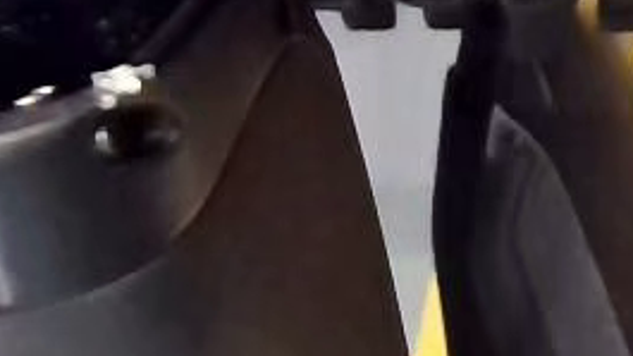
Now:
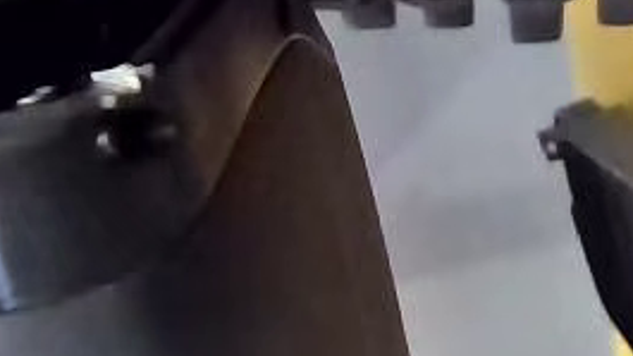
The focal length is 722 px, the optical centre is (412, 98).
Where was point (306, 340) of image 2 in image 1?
on the gripper
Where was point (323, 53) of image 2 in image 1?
on the gripper
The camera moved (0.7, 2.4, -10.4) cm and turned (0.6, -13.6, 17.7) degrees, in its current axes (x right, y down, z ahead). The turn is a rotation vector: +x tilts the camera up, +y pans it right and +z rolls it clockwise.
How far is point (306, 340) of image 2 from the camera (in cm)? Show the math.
In image 1: it moves with the camera, so can't triangulate
Estimated depth ≈ 6.7 cm
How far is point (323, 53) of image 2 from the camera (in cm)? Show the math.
In image 1: it moves with the camera, so can't triangulate
Estimated depth ≈ 8.0 cm
